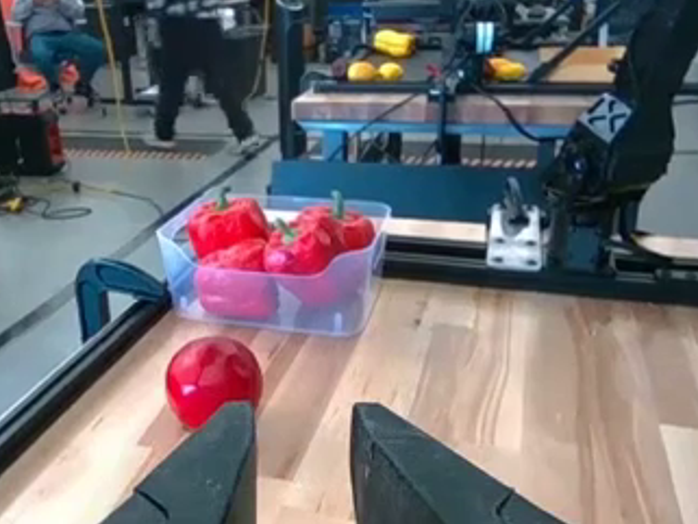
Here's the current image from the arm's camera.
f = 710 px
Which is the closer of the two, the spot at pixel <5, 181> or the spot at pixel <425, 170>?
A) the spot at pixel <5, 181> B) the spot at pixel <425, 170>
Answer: B)
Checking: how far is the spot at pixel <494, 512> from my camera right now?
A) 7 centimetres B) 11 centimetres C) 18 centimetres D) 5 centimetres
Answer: A)
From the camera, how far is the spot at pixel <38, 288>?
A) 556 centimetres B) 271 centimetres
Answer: B)
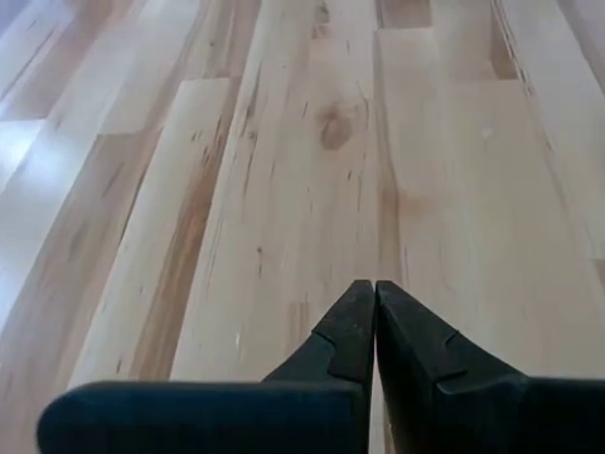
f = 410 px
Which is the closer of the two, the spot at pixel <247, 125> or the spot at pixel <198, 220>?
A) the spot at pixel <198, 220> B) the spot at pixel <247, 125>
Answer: A)
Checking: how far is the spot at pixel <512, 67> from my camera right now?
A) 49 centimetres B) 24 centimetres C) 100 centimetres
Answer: B)
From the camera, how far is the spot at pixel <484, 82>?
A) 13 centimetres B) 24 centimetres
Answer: B)
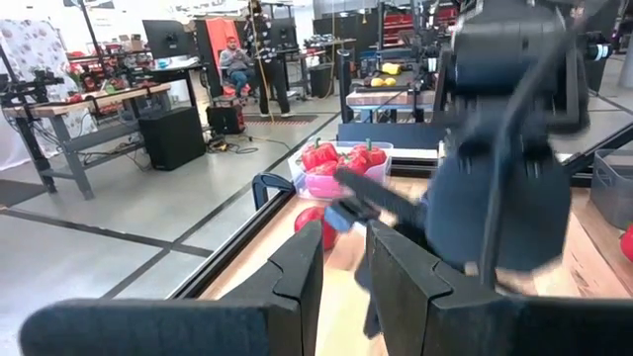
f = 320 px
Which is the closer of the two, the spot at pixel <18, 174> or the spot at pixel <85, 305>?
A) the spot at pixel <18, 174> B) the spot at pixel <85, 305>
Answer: B)
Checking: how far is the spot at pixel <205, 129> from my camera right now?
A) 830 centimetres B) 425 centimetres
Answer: B)
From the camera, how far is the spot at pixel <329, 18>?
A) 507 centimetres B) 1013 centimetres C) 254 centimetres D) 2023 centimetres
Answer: A)
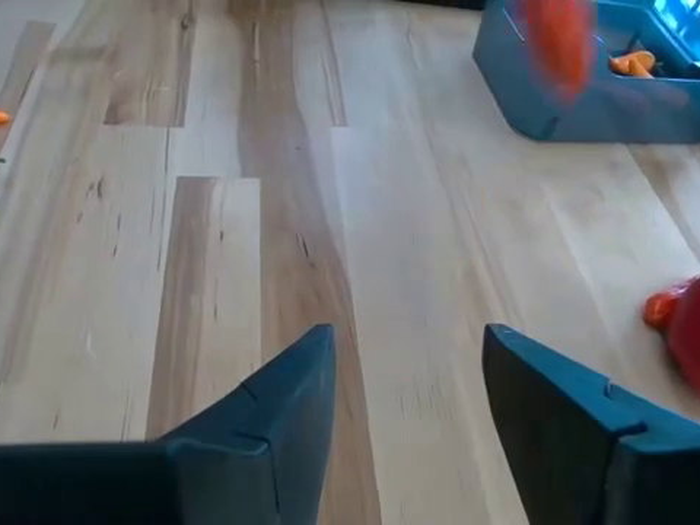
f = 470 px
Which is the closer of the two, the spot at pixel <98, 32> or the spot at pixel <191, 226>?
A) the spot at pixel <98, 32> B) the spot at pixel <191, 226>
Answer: B)
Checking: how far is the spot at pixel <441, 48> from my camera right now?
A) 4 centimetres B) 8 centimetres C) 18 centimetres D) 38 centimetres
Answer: D)
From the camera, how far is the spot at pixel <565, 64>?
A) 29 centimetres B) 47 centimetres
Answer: A)
